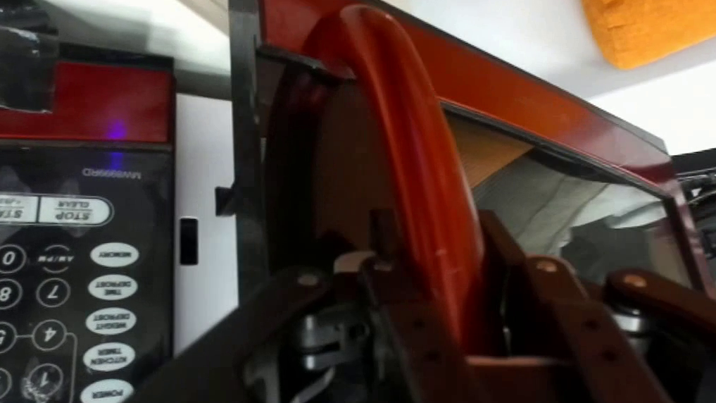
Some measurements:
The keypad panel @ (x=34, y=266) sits 23.7 centimeters from the camera.
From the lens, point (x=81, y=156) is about 25.5 centimeters away.
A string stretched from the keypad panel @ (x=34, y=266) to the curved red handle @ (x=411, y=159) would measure 19.2 centimeters.
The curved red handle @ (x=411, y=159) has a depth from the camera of 14.9 centimeters.
